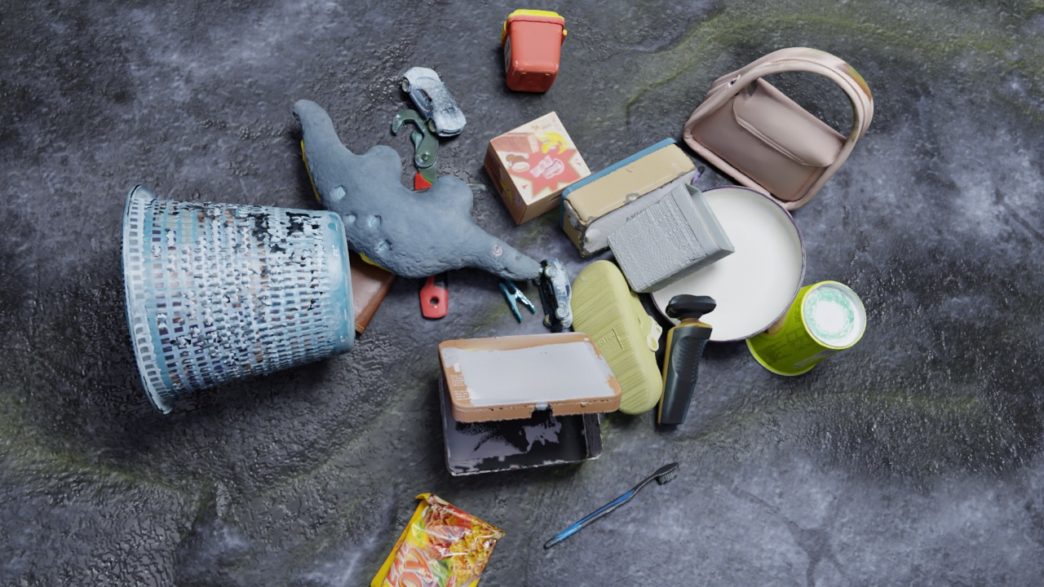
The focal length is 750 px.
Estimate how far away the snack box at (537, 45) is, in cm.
96.3
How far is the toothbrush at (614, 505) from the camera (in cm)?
88.0
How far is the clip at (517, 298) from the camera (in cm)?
92.1
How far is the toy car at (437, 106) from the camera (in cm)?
94.9
